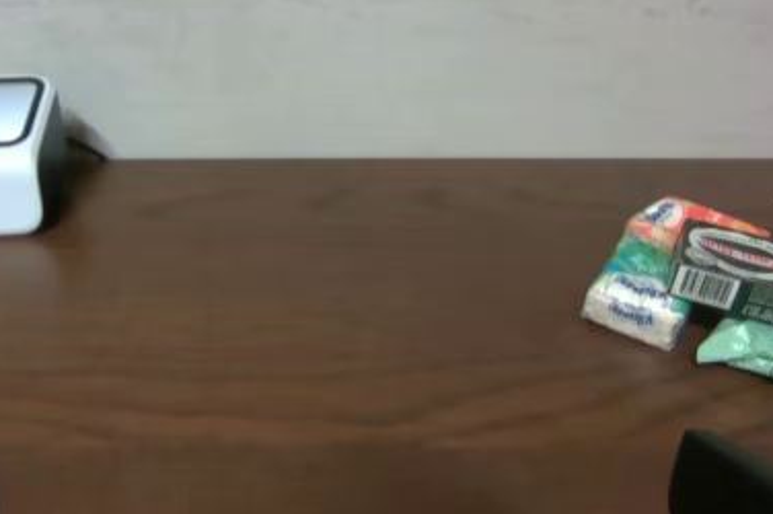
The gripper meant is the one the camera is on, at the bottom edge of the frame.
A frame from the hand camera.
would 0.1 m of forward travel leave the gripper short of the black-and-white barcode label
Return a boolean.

true

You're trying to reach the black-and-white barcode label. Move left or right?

right

